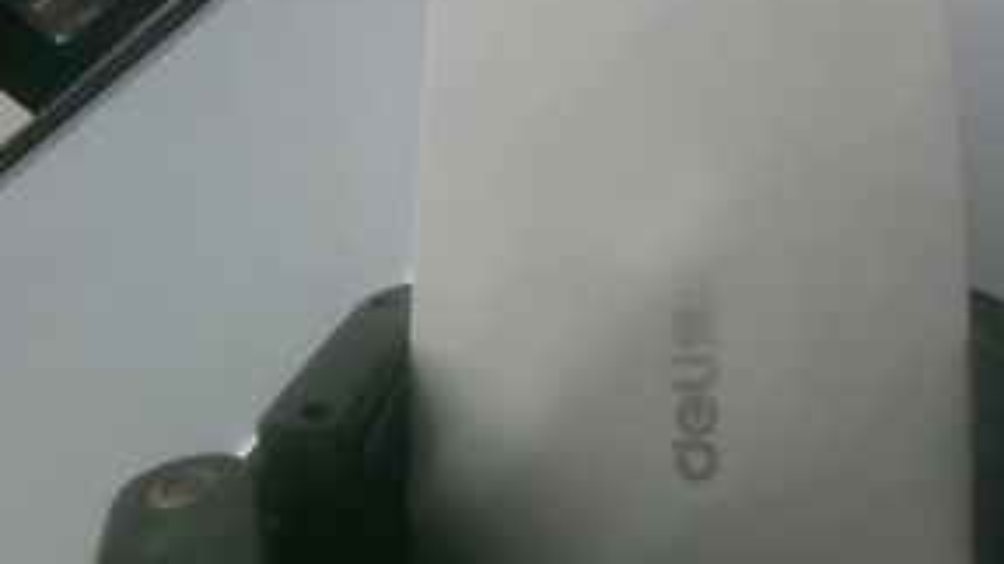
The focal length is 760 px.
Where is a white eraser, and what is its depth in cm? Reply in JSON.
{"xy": [690, 215], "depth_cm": 8.6}
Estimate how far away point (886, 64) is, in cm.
8.9
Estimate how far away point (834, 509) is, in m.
0.08
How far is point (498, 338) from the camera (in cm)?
8.5
